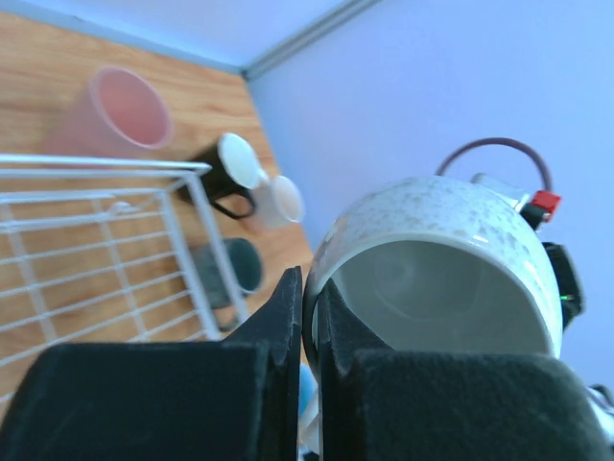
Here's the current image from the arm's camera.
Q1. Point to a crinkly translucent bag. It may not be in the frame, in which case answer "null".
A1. null

Q2. Tell me how far into the scene point (283, 166) sits, measured from the camera.
A2. Roughly 93.0 centimetres.

Q3. Can you tell me which is farther away, the mug wall at (432, 230) or point (482, 31)? It may not be in the frame, in which case answer "null".
A3. point (482, 31)

